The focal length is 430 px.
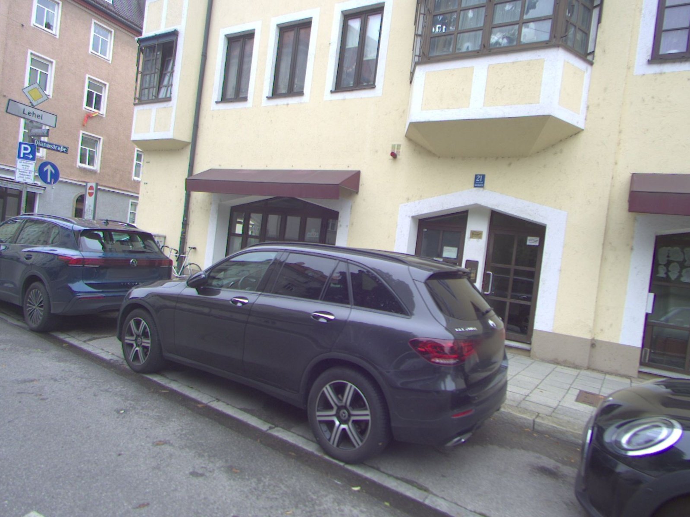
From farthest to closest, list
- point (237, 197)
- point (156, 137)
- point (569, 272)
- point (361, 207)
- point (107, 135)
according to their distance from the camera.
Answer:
point (107, 135) > point (156, 137) > point (237, 197) > point (361, 207) > point (569, 272)

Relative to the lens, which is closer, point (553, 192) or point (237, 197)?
point (553, 192)

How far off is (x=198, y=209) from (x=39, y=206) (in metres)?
18.8

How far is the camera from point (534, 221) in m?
7.93

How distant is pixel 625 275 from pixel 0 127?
29207 millimetres

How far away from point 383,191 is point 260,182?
116 inches

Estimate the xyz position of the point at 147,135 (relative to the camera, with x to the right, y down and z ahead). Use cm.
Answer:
(-591, -354, 1309)

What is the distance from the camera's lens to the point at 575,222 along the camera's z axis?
7.28m

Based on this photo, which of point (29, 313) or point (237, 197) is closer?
point (29, 313)

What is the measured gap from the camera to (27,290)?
6.47 metres

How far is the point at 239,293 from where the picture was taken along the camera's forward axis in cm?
397

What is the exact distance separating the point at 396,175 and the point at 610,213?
411cm

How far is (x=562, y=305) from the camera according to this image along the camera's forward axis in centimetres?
731

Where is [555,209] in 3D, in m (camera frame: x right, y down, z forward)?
(3.75, -0.85, 7.48)

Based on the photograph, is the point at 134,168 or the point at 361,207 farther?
the point at 134,168

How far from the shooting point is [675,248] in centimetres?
692

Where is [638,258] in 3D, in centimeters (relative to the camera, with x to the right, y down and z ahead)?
(485, 0, 685)

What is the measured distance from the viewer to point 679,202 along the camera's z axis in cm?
598

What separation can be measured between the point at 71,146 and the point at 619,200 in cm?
2931

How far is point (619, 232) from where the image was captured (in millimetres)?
7014

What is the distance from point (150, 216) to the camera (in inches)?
530

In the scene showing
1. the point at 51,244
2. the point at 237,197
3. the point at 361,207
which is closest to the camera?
the point at 51,244

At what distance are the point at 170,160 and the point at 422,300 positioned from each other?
39.1 feet
